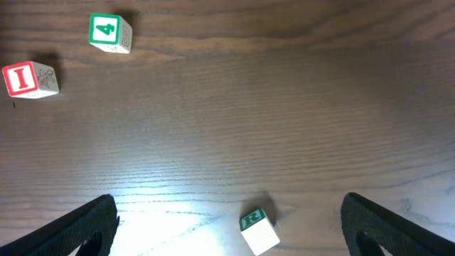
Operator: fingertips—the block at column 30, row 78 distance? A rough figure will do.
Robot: The gap is 24 cm.
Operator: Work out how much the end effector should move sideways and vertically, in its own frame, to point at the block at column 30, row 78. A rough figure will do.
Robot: Shift 19 cm to the left and 2 cm up.
